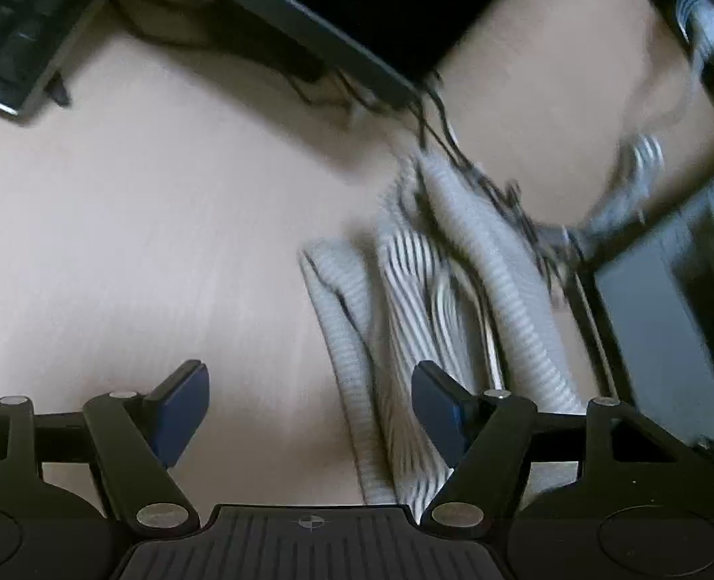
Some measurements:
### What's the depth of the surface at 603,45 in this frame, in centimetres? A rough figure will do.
42

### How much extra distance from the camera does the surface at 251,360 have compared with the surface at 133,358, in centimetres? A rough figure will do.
4

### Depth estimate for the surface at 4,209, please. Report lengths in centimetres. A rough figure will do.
17

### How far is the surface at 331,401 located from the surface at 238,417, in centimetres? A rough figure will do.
5

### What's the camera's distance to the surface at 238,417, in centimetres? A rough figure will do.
20

